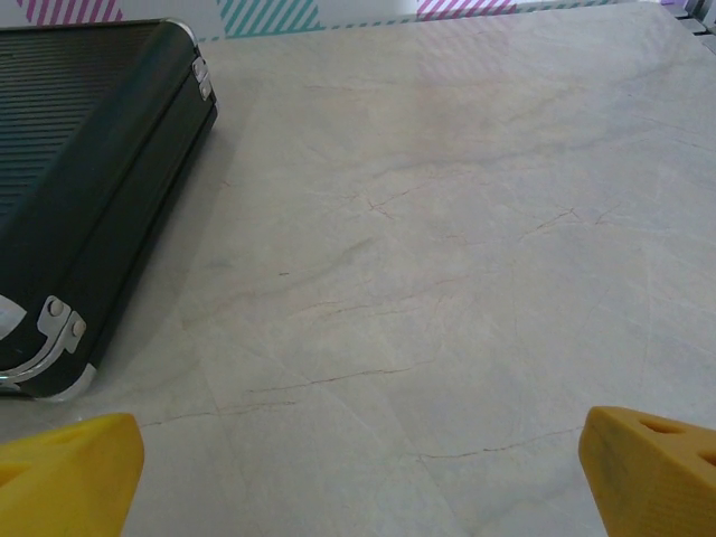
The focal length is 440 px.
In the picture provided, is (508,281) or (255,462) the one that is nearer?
(255,462)

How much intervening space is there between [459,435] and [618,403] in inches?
2.33

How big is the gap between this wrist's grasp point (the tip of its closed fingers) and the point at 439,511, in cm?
6.9

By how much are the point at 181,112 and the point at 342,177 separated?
9.3 centimetres

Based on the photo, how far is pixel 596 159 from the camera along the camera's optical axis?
9.49 inches

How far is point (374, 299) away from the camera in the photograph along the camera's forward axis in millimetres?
194

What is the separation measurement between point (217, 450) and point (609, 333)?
0.157 metres

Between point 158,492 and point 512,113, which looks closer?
point 158,492

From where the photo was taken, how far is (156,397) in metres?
0.173

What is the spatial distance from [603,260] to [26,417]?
25.1cm

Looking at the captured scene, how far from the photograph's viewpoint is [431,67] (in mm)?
319

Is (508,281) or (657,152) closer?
(508,281)

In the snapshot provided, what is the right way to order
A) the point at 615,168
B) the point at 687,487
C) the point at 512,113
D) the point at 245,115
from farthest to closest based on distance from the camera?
1. the point at 245,115
2. the point at 512,113
3. the point at 615,168
4. the point at 687,487

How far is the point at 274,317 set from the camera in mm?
193

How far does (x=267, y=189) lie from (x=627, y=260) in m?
0.183

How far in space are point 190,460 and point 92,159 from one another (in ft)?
0.402

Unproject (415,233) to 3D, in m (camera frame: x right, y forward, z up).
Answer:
(0.031, 0.217, 0.018)

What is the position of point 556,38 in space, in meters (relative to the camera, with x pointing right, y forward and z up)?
(0.156, 0.333, 0.177)

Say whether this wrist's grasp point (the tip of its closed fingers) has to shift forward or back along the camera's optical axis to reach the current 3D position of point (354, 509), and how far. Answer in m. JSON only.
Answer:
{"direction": "forward", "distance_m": 0.050}

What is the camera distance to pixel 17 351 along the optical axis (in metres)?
0.138

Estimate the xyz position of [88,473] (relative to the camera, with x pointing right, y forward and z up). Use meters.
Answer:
(-0.047, 0.078, -0.036)

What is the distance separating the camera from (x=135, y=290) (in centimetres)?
20.8

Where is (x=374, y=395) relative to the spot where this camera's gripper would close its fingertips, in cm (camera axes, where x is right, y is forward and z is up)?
(0.7, 7.4, -1.3)

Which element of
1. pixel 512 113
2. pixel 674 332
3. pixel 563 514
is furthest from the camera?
pixel 512 113

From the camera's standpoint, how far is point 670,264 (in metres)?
0.193

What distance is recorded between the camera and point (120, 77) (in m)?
0.206

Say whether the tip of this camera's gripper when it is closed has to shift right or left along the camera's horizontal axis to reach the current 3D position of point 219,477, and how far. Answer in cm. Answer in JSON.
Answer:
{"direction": "left", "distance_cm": 4.8}
